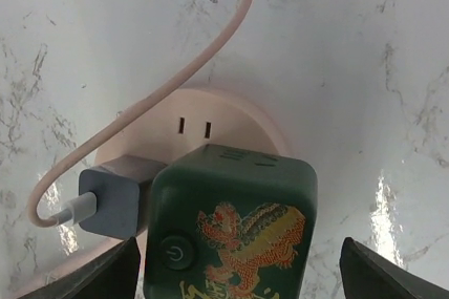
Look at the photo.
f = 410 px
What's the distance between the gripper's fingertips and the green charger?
roughly 2.1 centimetres
